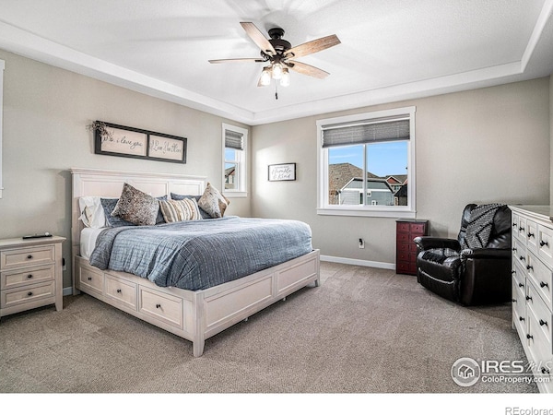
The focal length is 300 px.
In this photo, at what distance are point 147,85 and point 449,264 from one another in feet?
13.9

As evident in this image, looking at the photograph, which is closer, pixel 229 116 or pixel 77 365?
pixel 77 365

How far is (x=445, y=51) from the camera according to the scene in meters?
3.26

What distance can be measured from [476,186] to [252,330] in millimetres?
3512

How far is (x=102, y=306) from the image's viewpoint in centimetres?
300

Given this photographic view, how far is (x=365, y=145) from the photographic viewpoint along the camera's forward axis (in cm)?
495

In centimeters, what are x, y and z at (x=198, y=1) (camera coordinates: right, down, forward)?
(-64, -168, 240)

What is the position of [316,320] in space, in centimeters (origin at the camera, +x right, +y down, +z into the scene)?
(37, 105, 275)

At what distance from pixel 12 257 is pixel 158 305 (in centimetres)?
146

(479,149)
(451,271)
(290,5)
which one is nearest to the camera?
(290,5)

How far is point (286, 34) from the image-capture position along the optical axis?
2.91m

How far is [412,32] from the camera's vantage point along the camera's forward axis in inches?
113

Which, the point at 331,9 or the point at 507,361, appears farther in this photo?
the point at 331,9

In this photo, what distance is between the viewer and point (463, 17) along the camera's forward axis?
2.64m

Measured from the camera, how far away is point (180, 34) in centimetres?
288

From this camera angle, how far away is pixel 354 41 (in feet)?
10.0

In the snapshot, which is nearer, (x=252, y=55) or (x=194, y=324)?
(x=194, y=324)

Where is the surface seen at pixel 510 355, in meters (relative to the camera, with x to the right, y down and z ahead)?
(1.68, 1.06, 2.16)

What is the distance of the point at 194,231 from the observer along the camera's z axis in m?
2.70

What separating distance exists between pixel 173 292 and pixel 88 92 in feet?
9.35

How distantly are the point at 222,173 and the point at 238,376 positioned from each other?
13.1 ft

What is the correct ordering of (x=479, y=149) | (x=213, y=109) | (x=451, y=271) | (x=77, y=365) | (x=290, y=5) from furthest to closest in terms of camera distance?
(x=213, y=109), (x=479, y=149), (x=451, y=271), (x=290, y=5), (x=77, y=365)

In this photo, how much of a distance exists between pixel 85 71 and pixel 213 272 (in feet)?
9.60
